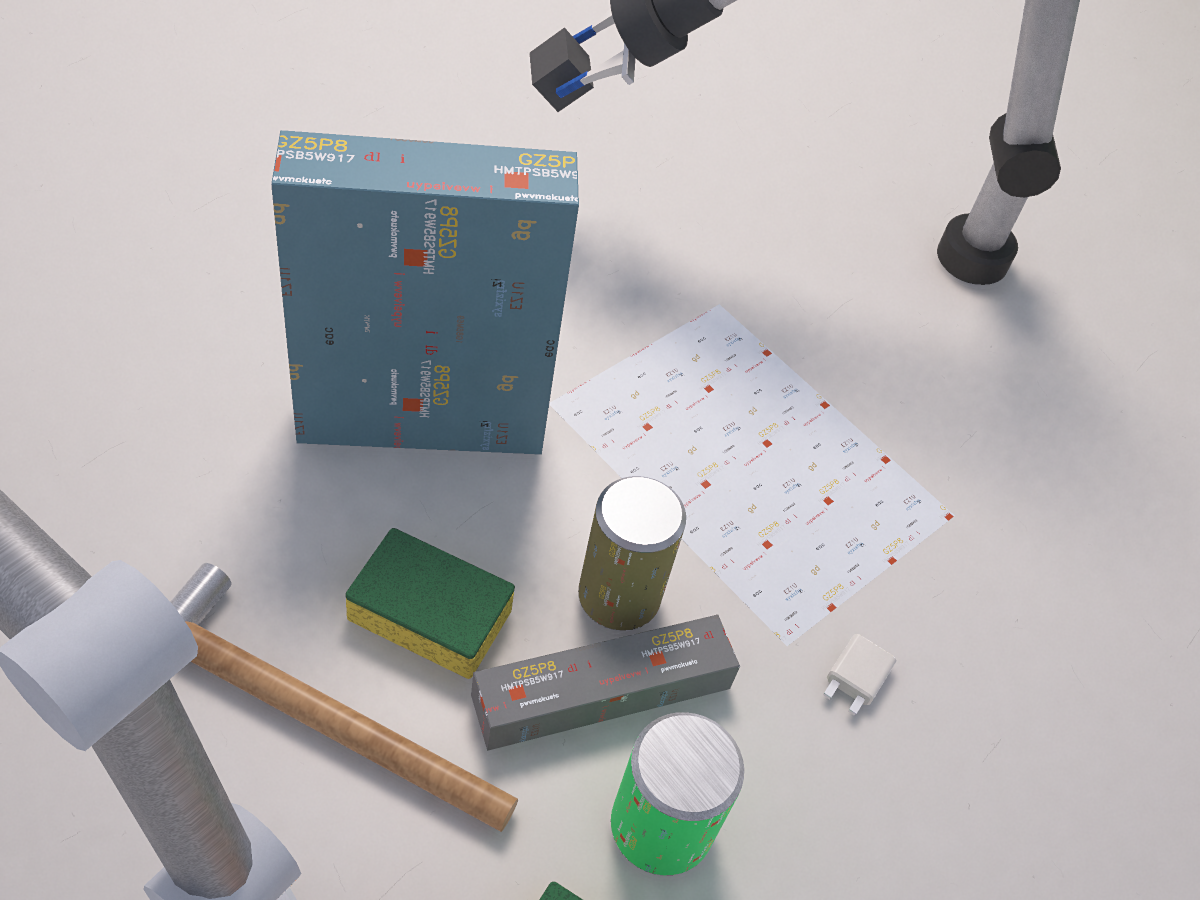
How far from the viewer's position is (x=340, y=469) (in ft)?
3.553

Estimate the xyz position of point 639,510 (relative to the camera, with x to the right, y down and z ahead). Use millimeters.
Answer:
(28, 43, 946)

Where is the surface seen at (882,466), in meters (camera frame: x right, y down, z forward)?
(0.248, 0.014, 1.156)

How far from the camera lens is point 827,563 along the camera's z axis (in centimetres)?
108.7

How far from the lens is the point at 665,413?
1161 millimetres

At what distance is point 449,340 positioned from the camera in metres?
0.997

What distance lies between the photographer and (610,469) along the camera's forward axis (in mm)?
1117

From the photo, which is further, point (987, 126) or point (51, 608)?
point (987, 126)

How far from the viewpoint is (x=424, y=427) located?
1081mm

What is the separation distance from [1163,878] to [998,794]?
0.128 metres

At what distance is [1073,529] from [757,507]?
279 millimetres

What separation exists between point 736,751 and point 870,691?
0.187 meters

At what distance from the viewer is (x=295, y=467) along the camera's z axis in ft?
3.539

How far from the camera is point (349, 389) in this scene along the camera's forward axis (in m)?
1.039

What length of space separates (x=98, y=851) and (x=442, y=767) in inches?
9.13

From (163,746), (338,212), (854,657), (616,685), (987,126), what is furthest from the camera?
(987,126)

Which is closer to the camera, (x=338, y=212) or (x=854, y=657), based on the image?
(x=338, y=212)

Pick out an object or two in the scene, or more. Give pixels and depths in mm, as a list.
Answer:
- sponge [430, 602]: 976 mm
- hammer [332, 711]: 929 mm
